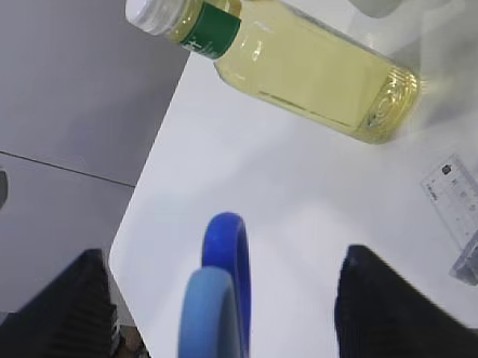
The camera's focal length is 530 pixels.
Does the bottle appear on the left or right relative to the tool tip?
The answer is right.

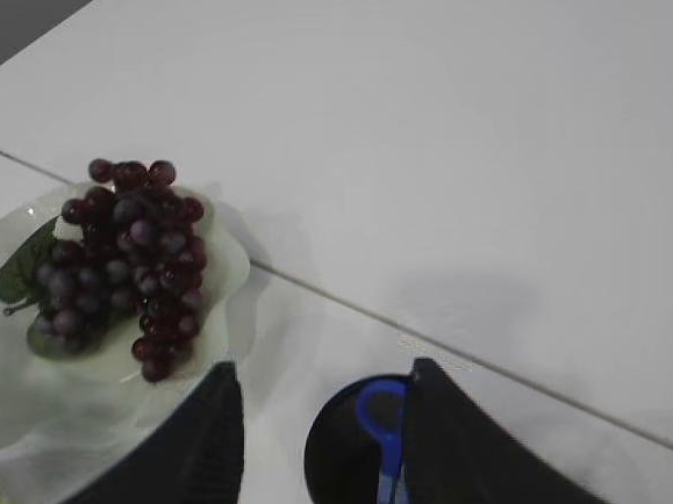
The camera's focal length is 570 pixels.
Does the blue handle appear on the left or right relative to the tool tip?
The answer is right.

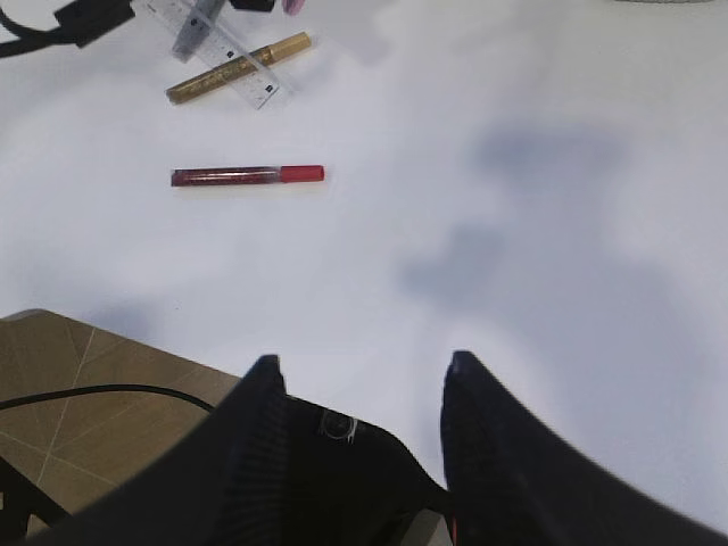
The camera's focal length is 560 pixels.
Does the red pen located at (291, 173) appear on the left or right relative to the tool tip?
The answer is left.

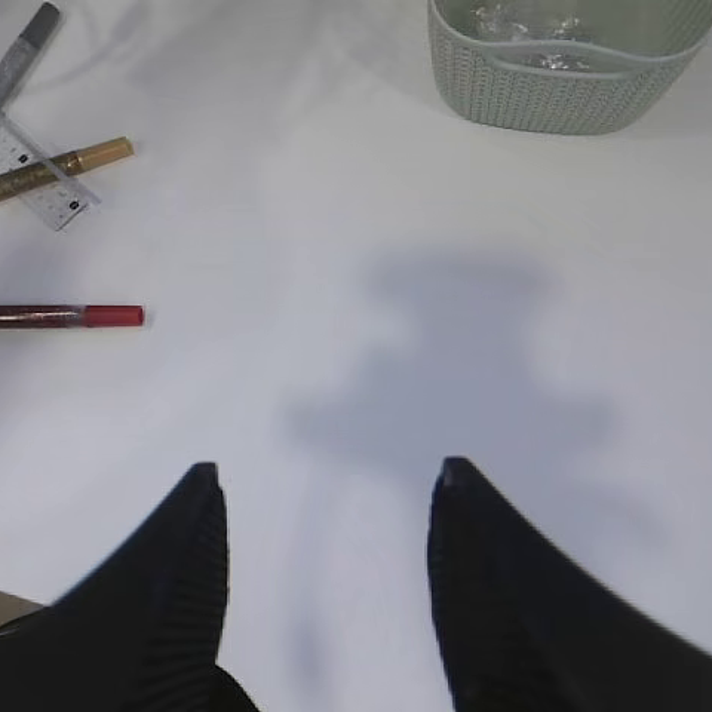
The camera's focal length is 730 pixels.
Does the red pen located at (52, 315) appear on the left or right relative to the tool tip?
The answer is left.

